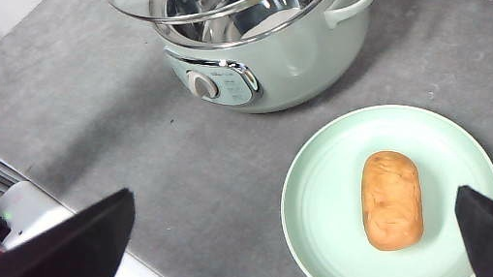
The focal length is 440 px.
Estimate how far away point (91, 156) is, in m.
0.581
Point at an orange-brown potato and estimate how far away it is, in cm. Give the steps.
Pixel: (390, 185)
Opposite edges: (388, 151), (395, 249)
Apparent size = sqrt((395 - 388)^2 + (249 - 151)^2) = 98 px
Actual size: about 8.6 cm
Distance from the camera = focal length * actual size / apparent size = 440 * 8.6 / 98 = 38.6 cm
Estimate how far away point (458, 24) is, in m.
0.528
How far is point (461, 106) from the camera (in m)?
0.463
